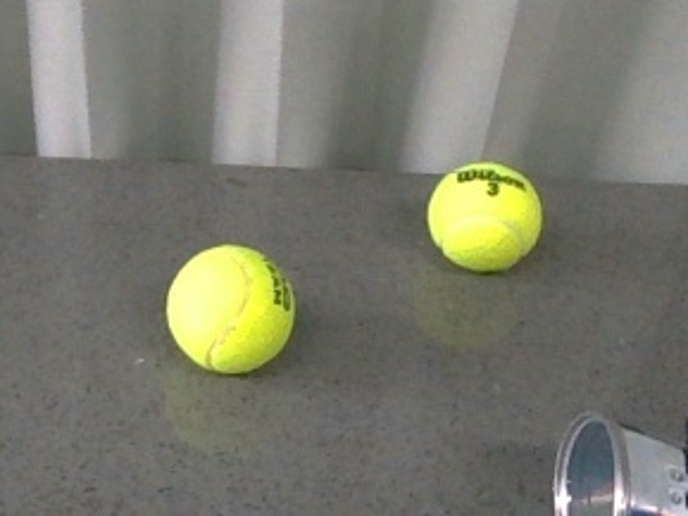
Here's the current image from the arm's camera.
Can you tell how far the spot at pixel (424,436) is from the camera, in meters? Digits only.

0.495

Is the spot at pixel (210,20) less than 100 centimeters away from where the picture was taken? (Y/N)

Y

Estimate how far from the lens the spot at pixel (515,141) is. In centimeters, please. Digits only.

73.2

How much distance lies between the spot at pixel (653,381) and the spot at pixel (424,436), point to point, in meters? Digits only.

0.146

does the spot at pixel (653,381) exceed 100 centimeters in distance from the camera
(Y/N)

N

